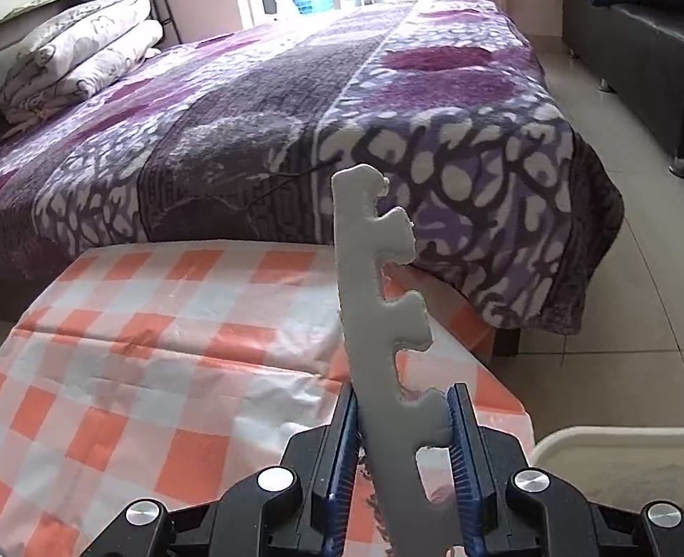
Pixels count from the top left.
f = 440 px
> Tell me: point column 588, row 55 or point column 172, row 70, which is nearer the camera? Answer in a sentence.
It's point column 172, row 70.
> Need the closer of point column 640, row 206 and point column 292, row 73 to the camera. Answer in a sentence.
That would be point column 292, row 73.
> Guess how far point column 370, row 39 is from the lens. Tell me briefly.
Close to 33.6 in.
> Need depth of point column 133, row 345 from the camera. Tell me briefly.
Roughly 15.0 in from the viewpoint.
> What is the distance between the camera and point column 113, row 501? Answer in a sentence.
It's 10.8 in away.
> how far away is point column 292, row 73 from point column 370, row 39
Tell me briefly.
~10.9 in
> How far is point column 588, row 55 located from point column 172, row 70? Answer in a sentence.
They're about 63.2 in apart.
